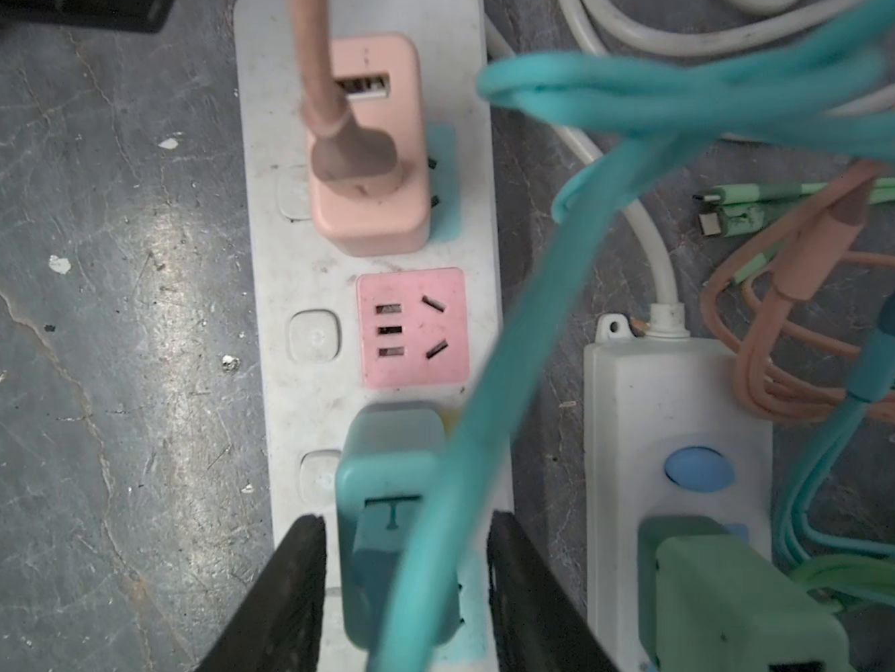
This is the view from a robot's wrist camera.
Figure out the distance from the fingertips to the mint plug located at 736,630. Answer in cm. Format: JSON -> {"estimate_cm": 7.7}
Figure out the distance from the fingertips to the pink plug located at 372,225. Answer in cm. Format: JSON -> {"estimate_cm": 6.8}
